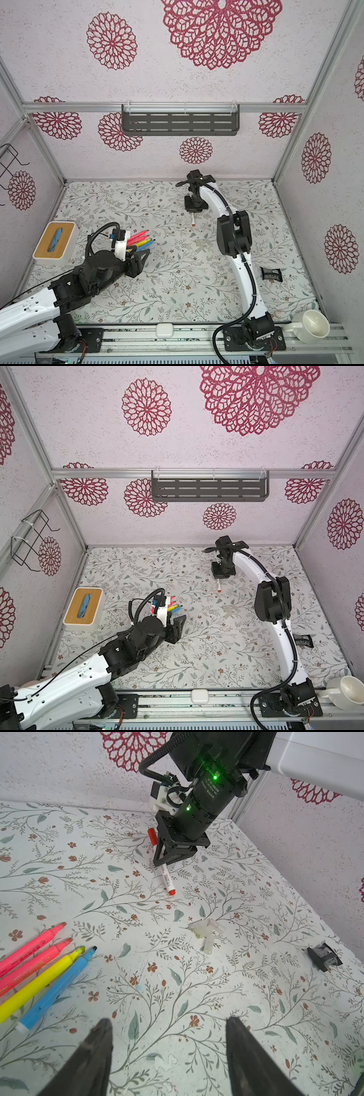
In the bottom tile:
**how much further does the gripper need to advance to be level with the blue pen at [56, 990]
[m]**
Around 0.125 m to go.

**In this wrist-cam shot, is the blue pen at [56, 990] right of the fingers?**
Nope

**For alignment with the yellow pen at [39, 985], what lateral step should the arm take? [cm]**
Maybe 16.0 cm to the left.

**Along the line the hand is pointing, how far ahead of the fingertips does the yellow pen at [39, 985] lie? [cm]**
Around 12.7 cm forward.

